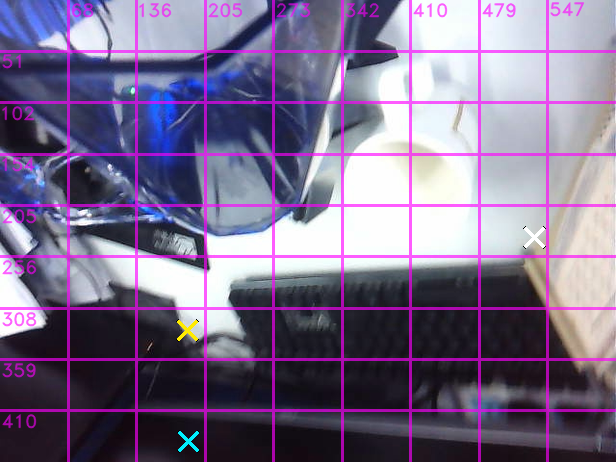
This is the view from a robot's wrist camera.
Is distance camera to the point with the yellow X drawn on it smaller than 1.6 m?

Yep

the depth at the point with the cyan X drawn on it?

0.531 m

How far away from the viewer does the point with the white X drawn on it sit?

0.400 m

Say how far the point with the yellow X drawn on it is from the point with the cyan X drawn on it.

0.248 m

